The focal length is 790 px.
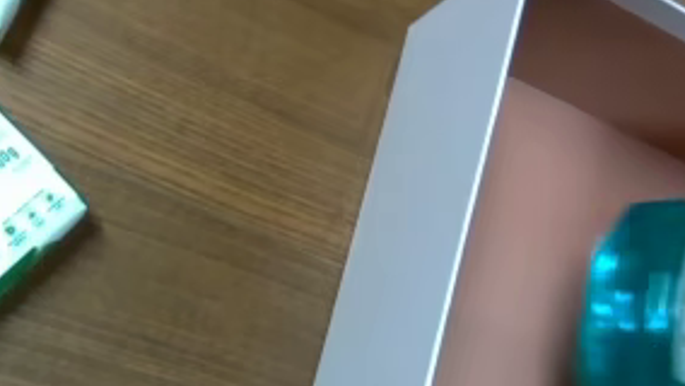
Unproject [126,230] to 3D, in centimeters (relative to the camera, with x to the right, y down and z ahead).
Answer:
(-8.4, 1.5, 30.1)

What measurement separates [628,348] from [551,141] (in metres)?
0.137

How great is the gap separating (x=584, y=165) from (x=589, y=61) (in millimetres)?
60

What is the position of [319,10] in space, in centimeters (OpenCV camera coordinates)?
(-1.1, -7.9, 35.4)

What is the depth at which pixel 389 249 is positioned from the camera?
0.300 m

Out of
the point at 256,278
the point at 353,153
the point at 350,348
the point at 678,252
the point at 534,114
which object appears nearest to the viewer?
the point at 678,252

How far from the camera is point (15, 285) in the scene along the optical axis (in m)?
0.280

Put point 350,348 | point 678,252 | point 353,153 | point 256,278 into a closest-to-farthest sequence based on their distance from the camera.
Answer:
point 678,252 < point 350,348 < point 256,278 < point 353,153

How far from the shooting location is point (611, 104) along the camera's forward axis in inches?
15.34

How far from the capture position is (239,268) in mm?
317

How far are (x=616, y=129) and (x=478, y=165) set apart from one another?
0.577ft

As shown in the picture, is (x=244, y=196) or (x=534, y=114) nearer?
(x=244, y=196)

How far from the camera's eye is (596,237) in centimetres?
39.2

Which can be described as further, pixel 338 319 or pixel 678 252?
pixel 338 319

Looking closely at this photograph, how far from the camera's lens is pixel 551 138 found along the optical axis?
39.1 cm

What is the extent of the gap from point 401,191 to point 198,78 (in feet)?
0.313

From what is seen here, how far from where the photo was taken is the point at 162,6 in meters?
0.324

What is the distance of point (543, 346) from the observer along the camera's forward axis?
368mm

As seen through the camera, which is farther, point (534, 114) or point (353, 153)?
point (534, 114)

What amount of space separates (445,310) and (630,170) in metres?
0.203

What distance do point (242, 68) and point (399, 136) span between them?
2.81 inches

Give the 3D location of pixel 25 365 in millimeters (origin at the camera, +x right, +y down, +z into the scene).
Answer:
(-117, 63, 276)

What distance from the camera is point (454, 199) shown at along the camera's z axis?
10.47 inches
